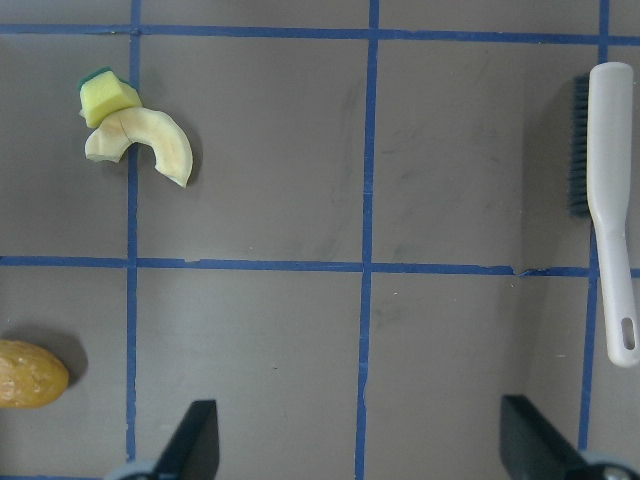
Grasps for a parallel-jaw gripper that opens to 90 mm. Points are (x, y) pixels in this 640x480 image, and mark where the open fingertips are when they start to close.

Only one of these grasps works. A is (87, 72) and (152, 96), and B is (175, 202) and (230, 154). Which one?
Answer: A

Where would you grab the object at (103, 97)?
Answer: [[138, 164], [194, 115]]

